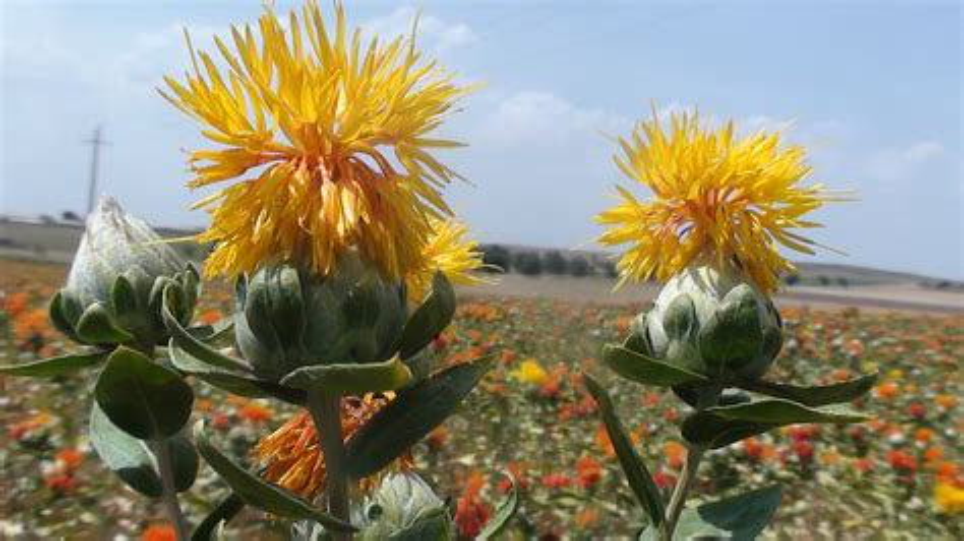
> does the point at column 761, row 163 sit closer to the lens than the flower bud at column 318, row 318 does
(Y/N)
N
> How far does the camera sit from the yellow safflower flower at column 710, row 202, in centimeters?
24.0 centimeters
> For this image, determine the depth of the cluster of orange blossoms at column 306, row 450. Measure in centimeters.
23.6 centimeters
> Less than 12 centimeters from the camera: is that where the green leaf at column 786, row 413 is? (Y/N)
N
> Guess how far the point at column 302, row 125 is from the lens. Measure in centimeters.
19.8 centimeters
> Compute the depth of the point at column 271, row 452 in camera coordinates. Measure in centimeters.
23.8 centimeters
